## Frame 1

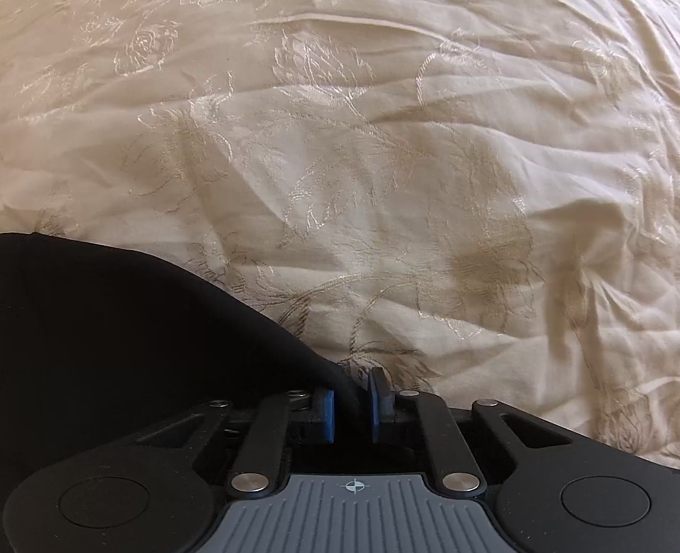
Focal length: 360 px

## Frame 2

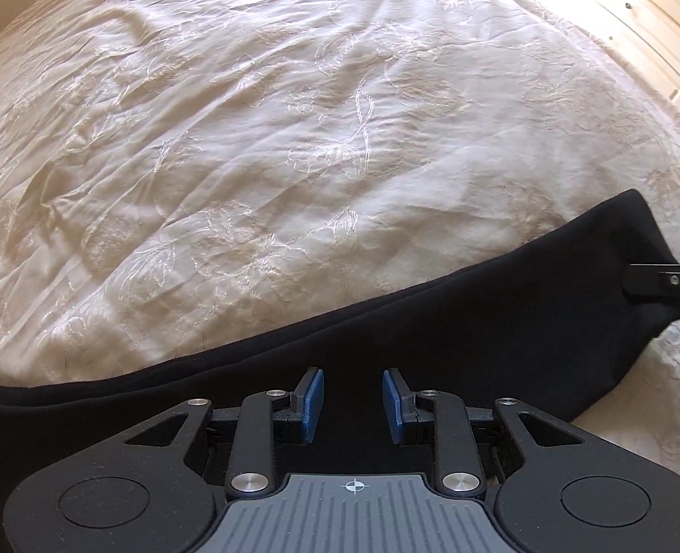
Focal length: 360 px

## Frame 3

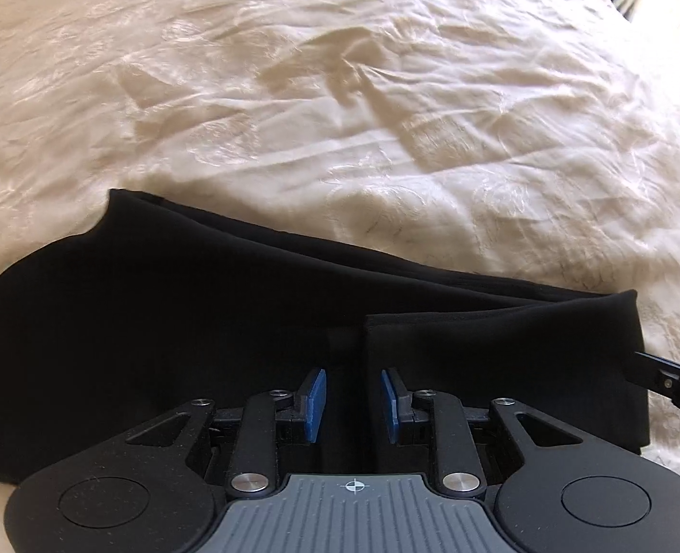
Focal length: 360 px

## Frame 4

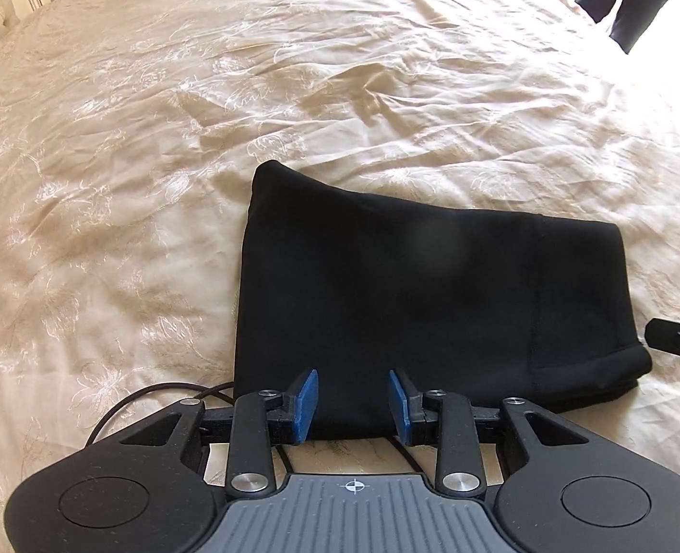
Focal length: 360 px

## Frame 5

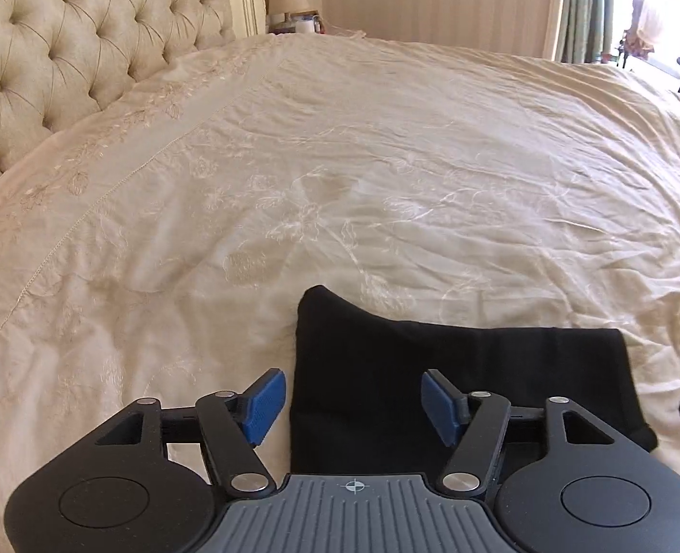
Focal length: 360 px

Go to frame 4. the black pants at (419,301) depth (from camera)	26 centimeters.
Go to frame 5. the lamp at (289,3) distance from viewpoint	144 centimeters.
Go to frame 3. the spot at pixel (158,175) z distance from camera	24 centimeters.
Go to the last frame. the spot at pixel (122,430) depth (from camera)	8 centimeters.
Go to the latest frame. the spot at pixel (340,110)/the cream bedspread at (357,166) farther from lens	The spot at pixel (340,110).
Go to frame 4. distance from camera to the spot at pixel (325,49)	41 centimeters.
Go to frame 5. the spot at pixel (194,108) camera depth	66 centimeters.
